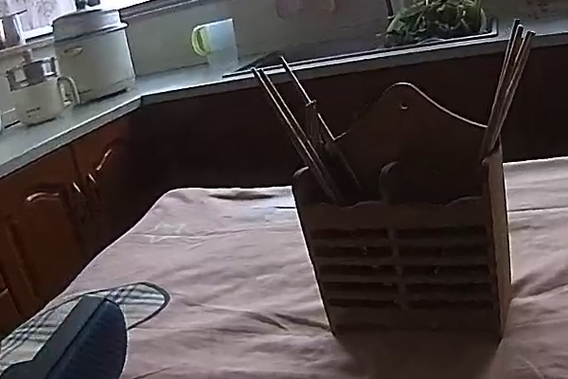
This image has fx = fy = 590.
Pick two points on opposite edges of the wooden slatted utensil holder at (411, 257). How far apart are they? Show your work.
Actual span ≈ 18.9 cm
Opposite edges: (392, 86), (408, 329)
Span in pixels = sqrt((408 - 392)^2 + (329 - 86)^2) = 244 px
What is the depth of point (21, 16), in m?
2.042
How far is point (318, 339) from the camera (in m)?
0.450
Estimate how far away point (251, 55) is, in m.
2.097
